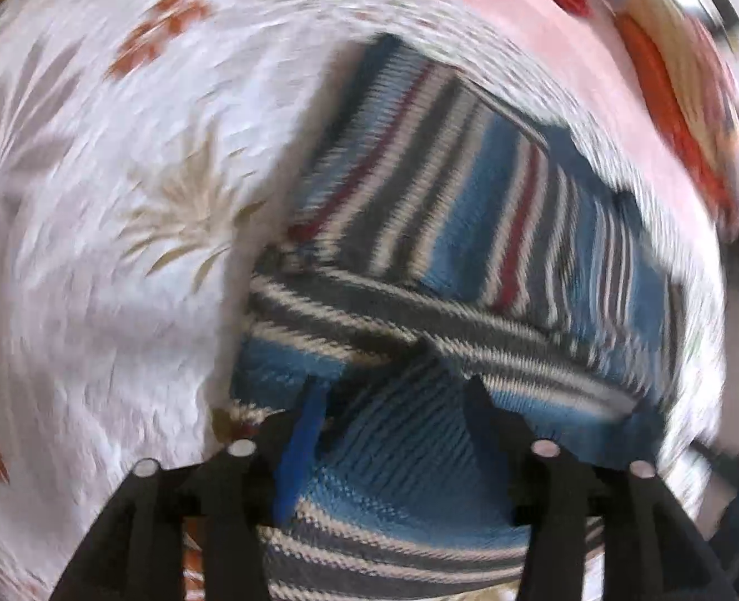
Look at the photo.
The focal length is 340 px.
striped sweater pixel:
(447, 248)
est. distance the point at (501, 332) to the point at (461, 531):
14.1 centimetres.
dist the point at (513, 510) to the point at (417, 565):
17.0 centimetres.
